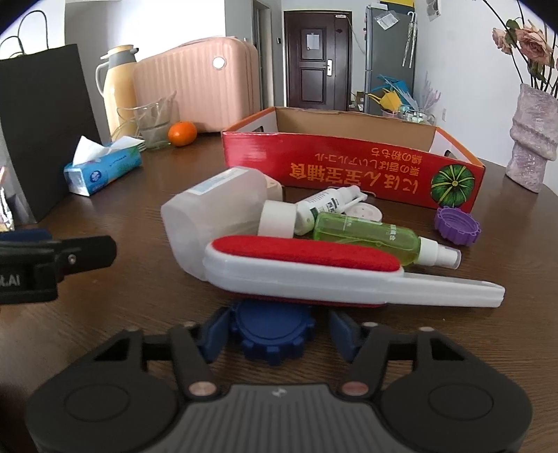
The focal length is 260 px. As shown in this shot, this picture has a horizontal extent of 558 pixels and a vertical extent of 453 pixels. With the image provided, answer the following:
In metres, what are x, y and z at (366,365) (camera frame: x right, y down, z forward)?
(0.025, 0.032, 0.067)

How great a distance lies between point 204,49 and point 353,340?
594 millimetres

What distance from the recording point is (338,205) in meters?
0.245

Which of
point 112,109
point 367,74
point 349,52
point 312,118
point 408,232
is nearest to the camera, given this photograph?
point 408,232

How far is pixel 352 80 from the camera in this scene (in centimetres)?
367.8

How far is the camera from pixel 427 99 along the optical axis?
1.720 meters

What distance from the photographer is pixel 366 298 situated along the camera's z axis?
13.1 cm

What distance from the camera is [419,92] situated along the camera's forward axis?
1.943 meters

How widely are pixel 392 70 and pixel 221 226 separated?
10.119ft

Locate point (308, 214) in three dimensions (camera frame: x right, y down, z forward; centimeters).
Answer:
(2.4, -3.3, 22.4)

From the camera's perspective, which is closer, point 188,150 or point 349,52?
point 188,150

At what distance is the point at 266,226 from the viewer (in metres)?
0.183

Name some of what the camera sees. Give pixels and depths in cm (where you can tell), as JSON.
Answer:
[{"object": "red cardboard box", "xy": [349, 167], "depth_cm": 27.8}, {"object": "green spray bottle", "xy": [370, 237], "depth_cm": 18.5}, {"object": "blue toothed cap", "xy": [274, 333], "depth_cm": 14.2}, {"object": "translucent bottle", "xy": [216, 213], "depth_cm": 17.3}, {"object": "small white bottle", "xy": [328, 206]}, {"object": "purple cap", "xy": [457, 227], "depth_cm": 22.5}]

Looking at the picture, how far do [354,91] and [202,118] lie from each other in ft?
14.359

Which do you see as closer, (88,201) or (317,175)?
(317,175)

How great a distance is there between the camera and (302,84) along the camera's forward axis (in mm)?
3960

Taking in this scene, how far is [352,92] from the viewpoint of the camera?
12.562ft

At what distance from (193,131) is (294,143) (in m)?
0.333
